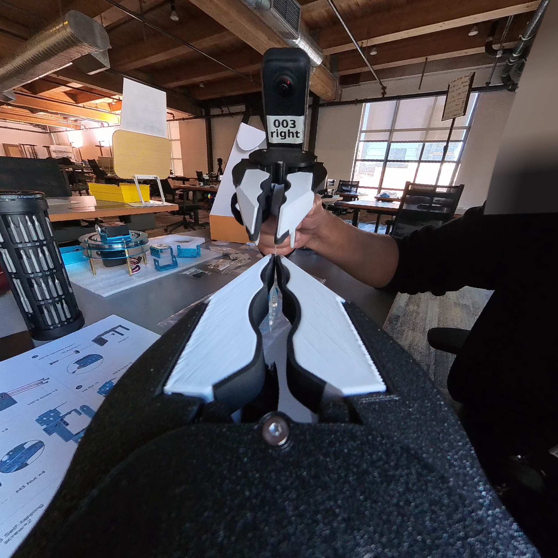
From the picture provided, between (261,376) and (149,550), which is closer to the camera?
(149,550)

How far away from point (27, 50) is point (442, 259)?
6.668 m

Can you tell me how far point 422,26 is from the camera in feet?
11.453

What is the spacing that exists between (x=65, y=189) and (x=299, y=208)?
7.246ft

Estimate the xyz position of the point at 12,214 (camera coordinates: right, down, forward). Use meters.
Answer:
(-0.286, -0.069, 0.251)

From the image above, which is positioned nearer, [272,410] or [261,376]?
[261,376]

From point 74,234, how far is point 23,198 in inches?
46.11

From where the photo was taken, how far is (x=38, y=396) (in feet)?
0.747

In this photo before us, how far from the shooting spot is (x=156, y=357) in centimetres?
7.2

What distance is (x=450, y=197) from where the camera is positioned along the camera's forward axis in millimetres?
2032

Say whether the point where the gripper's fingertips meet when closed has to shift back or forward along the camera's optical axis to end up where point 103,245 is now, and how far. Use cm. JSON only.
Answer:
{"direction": "forward", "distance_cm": 30.0}

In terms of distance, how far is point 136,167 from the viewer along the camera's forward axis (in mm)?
1308

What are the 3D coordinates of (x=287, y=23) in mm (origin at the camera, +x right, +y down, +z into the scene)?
(105, -3243, 2970)

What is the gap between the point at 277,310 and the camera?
40.4 cm

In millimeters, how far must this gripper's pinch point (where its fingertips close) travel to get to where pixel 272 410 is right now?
164

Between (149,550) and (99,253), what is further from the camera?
(99,253)

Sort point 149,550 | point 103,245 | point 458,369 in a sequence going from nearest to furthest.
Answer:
point 149,550
point 458,369
point 103,245

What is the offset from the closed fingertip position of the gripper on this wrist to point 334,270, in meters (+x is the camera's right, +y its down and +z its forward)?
(0.143, -0.008, 0.451)

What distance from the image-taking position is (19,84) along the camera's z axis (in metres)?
4.878

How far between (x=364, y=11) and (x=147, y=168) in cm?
479.9

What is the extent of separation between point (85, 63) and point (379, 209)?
5.153m

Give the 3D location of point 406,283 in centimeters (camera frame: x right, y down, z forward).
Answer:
(23.6, 0.8, 43.3)

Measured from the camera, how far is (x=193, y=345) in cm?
7.6

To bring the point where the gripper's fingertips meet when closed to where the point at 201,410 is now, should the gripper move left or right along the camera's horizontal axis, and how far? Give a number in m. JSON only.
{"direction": "left", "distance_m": 0.020}

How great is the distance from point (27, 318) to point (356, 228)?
0.483 m

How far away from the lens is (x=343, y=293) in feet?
1.593

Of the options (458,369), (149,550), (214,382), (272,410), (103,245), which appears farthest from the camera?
(103,245)
